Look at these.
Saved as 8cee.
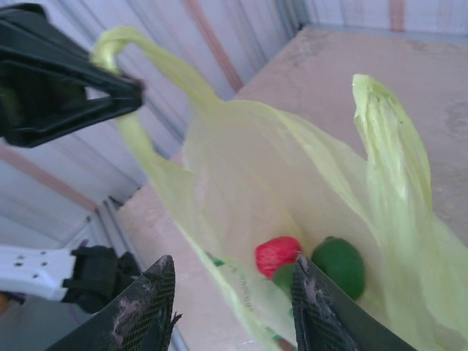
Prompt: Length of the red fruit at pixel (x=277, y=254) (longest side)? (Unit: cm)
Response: roughly 6.9 centimeters

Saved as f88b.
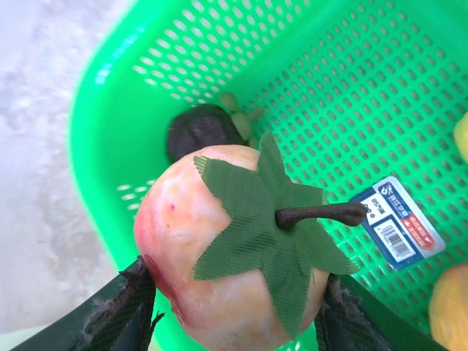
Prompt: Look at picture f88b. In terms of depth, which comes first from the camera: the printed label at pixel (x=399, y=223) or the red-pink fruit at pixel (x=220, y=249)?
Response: the red-pink fruit

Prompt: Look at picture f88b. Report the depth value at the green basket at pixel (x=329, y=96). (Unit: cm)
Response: roughly 20.7 centimeters

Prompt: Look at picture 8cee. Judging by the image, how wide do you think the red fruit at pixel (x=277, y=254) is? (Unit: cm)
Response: roughly 4.1 centimeters

